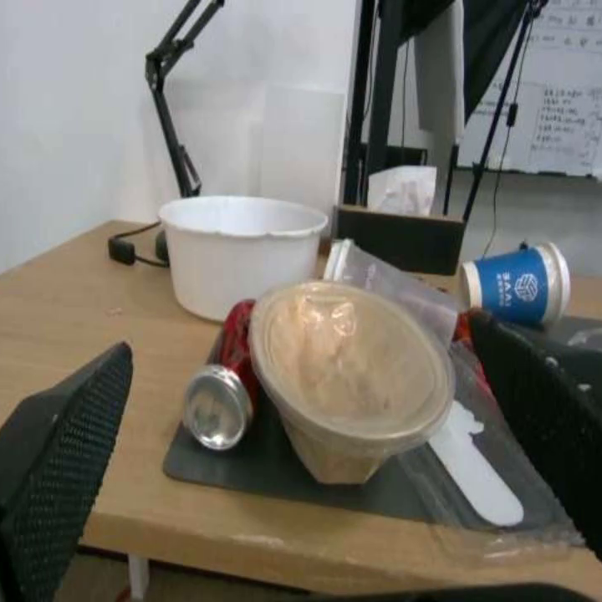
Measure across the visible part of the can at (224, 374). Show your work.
Actual size ≈ 12.1 cm
Edges: (211, 448), (238, 303)
Apparent size = √((238 − 211)² + (448 − 303)²) = 147 px
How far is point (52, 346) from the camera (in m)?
0.419
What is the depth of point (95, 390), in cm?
9.3
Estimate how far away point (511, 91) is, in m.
2.322
